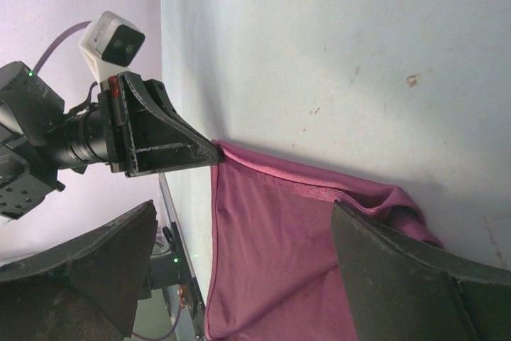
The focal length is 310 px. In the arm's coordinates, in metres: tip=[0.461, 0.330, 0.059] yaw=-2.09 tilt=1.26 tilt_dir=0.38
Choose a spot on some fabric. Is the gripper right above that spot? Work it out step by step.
Fabric: pixel (276, 300)
Where the gripper would land: (311, 195)
Error right in the picture ≈ -0.033 m
Error up in the picture ≈ -0.089 m
Picture right, in the arm's axes = (cos(yaw), sin(yaw)) = (cos(-2.09), sin(-2.09)) = (-0.496, -0.868)
Picture up, in the arm's axes = (-sin(yaw), cos(yaw)) = (0.868, -0.496)
Move = error right × picture right + error up × picture up = -0.033 × (-0.496, -0.868) + (-0.089) × (0.868, -0.496) = (-0.061, 0.073) m
New position = tip + move = (0.461, 0.330) + (-0.061, 0.073) = (0.400, 0.403) m
Length of the move = √((-0.061)² + 0.073²) = 0.095 m
Lined up (within 0.02 m)? 0.095 ≥ 0.02, so no
